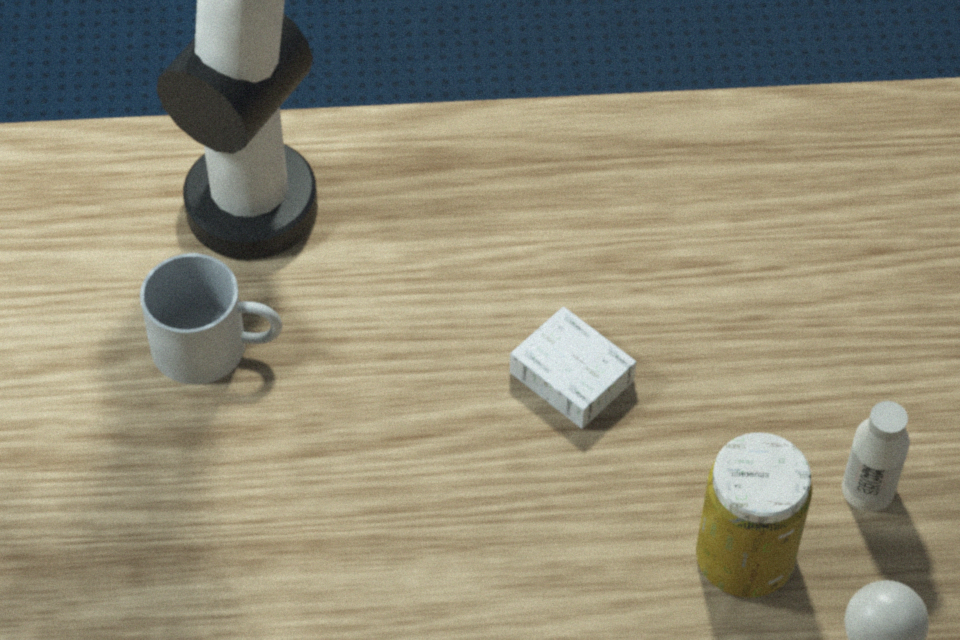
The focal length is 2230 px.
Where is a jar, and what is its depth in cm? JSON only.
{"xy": [753, 515], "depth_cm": 173.3}
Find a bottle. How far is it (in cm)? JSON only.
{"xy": [877, 458], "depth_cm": 182.3}
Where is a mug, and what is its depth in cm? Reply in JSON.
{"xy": [198, 319], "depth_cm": 199.3}
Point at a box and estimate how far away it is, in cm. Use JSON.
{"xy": [572, 367], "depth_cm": 193.4}
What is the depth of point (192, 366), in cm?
193.5
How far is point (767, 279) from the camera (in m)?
2.028
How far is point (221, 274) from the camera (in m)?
1.945
